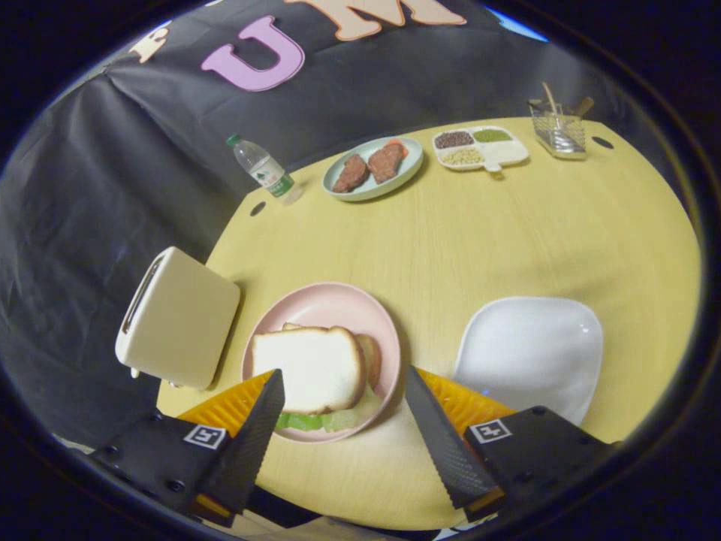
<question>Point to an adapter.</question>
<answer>I don't see any adapter in this image.</answer>
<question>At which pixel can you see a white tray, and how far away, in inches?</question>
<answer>(526, 349), 6.8 in</answer>
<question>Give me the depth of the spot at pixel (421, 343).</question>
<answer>Approximately 9.0 in</answer>
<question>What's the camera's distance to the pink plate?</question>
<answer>Approximately 11.8 in</answer>
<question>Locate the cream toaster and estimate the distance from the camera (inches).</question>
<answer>(180, 318), 11.2 in</answer>
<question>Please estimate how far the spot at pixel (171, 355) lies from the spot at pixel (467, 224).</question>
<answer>Approximately 18.1 in</answer>
